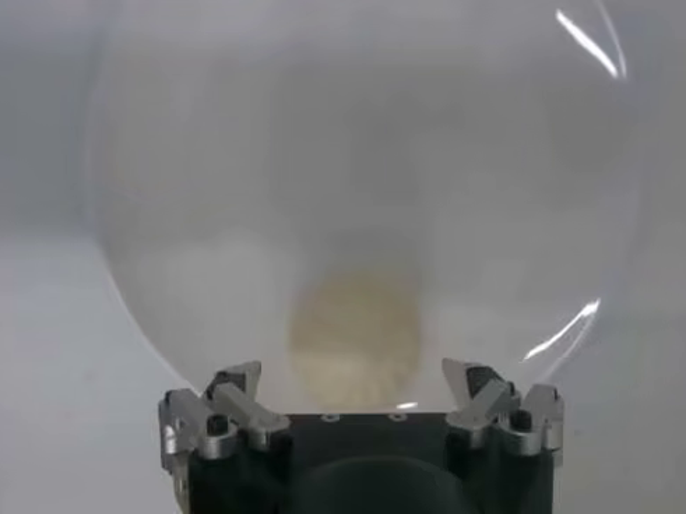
Along the viewing direction, how far away is the bun located at column 356, row 334?
A: 17.6 in
B: 10.9 in
C: 28.2 in
D: 45.3 in
B

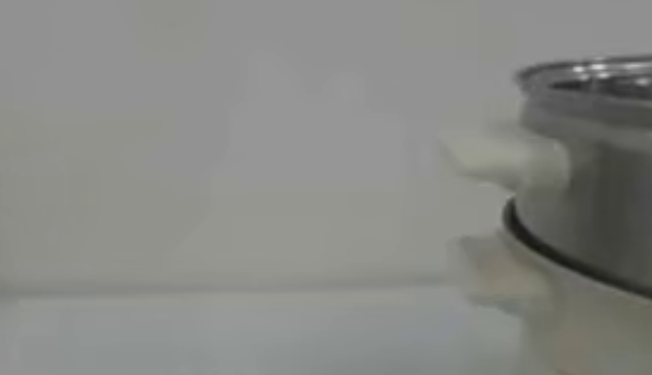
Along the viewing direction, how far away is pixel column 598, row 175?
A: 8.4 in
B: 20.6 in
C: 13.2 in
D: 5.4 in
C

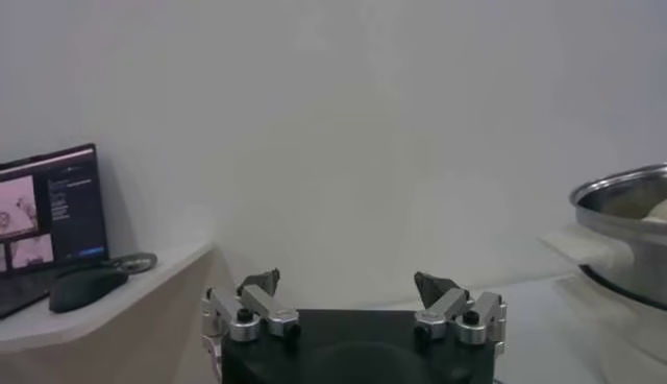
Along the viewing direction, how far away is pixel column 137, row 109?
A: 28.9 in
B: 71.9 in
C: 113.4 in
D: 45.6 in
A

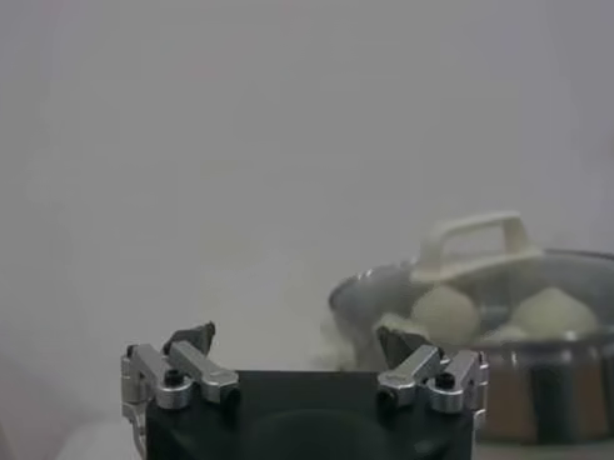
Along the viewing direction, how far away is pixel column 33, row 360?
A: 27.9 in
B: 14.2 in
A

